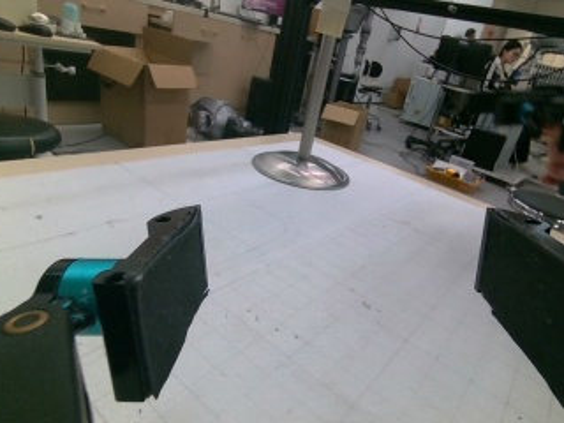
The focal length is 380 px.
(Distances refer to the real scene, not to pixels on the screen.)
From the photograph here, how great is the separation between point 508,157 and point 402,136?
42.28 inches

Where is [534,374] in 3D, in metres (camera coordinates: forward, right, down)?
(0.263, 0.182, 0.118)

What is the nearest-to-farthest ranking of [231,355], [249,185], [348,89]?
[231,355] → [249,185] → [348,89]

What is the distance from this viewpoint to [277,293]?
0.30 metres

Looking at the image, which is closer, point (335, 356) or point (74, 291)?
point (74, 291)

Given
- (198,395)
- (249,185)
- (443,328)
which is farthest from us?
(249,185)

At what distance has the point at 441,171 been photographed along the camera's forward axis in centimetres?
278.7

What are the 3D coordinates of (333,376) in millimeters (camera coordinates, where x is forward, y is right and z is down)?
(234, 32, 101)

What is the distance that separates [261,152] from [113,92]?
2.05 m

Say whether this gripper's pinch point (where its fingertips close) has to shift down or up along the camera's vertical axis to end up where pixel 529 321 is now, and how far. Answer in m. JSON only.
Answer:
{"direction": "down", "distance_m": 0.017}

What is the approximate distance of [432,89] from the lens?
377.6 cm

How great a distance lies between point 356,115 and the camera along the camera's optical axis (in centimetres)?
292.2

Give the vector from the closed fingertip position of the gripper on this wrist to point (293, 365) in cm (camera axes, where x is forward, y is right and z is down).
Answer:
(12.4, -0.9, 8.8)

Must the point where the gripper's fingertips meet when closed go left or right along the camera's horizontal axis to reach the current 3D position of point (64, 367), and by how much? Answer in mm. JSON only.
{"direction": "left", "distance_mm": 44}

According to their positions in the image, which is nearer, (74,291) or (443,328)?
(74,291)

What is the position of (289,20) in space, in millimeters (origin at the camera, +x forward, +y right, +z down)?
(1431, 31, -719)

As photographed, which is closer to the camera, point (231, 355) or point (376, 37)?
point (231, 355)

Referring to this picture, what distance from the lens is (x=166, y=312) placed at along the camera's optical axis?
0.08 meters

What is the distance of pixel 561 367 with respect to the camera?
0.230 ft

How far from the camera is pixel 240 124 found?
2.62 meters

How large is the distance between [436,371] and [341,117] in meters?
2.85

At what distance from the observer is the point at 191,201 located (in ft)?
1.36

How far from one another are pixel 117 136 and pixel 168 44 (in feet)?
2.16

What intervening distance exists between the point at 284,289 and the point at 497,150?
10.909 feet

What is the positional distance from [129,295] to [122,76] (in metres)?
2.37

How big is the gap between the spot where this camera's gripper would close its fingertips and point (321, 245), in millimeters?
270

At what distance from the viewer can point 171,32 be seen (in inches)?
102.76
